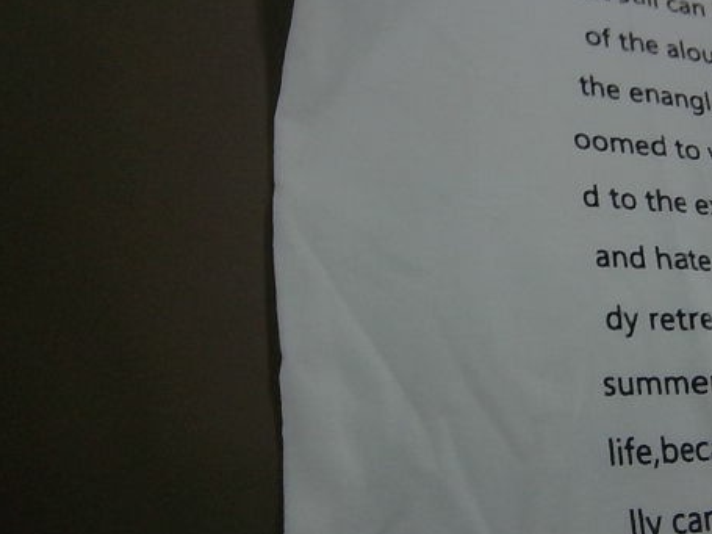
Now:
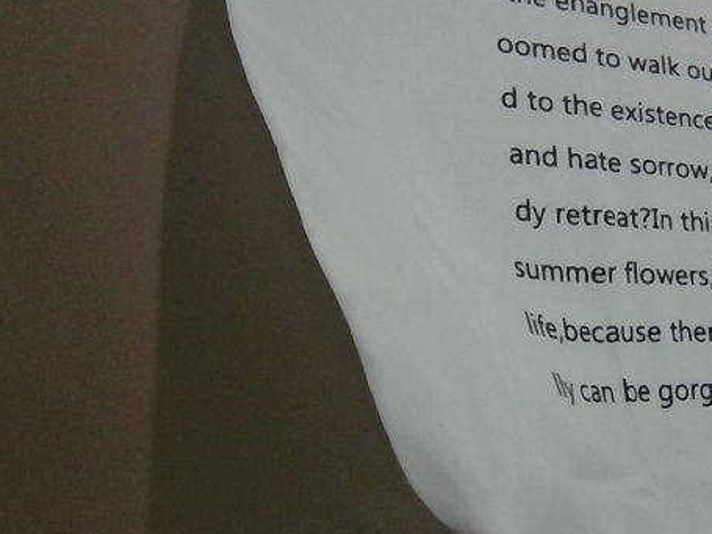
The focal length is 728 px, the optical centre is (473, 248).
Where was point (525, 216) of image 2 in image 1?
[616, 325]
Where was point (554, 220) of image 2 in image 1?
[648, 326]
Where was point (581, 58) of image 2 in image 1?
[660, 151]
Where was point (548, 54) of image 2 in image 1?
[626, 148]
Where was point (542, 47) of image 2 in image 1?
[620, 141]
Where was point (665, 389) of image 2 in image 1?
out of view
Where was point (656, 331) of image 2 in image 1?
out of view
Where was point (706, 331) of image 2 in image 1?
out of view
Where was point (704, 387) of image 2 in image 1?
out of view
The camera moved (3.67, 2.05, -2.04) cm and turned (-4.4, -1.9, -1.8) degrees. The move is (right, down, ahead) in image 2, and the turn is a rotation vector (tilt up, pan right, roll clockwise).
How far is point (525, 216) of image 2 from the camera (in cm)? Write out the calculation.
Match in image 1: (616, 325)
Lens distortion: small
With the camera's turn undone = (616, 325) rotated by (4.4, 1.9, 1.8) degrees = (639, 274)
Disparity in x = 639 - 525 = 114 px
Pixels from centre = 639 - 473 = 166 px
Depth = (focal length * move right - pixels from centre * move ahead) / disparity = (728 * 3.67 - 166 * (-2.04)) / 114 = (2671.76 - (-338.64)) / 114 = 3010.4 / 114 = 26.4 cm
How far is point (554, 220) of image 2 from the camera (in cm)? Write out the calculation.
Match in image 1: (648, 326)
Lens distortion: small
With the camera's turn undone = (648, 326) rotated by (4.4, 1.9, 1.8) degrees = (671, 276)
Disparity in x = 671 - 554 = 117 px
Pixels from centre = 671 - 473 = 198 px
Depth = (focal length * move right - pixels from centre * move ahead) / disparity = (728 * 3.67 - 198 * (-2.04)) / 117 = (2671.76 - (-403.92)) / 117 = 3075.68 / 117 = 26.3 cm
